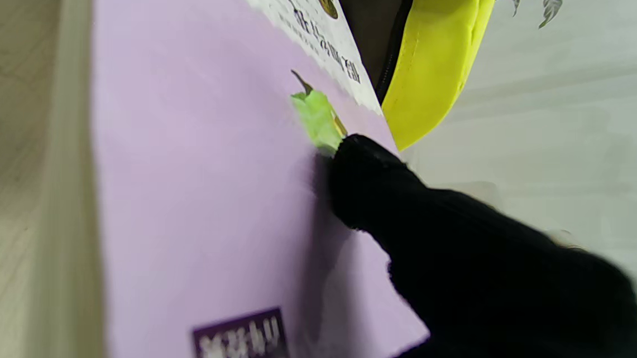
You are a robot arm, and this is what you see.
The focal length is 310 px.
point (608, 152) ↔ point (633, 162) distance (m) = 0.033
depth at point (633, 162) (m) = 0.481
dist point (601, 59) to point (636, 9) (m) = 0.138
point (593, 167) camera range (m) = 0.502
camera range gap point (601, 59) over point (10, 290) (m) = 0.464
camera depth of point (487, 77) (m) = 0.673
